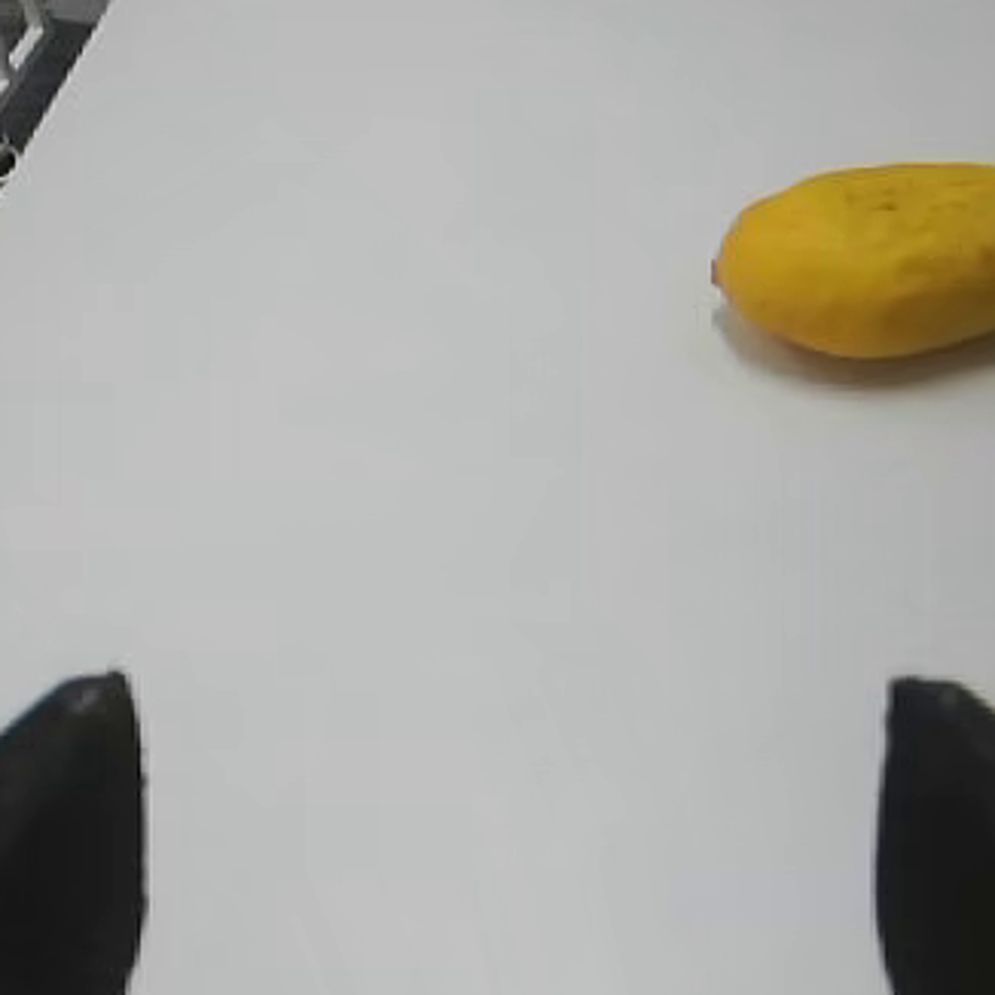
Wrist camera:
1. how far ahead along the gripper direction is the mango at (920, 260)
about 327 mm
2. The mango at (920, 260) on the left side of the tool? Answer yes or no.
no
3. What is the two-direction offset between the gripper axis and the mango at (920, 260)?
right 125 mm, down 47 mm
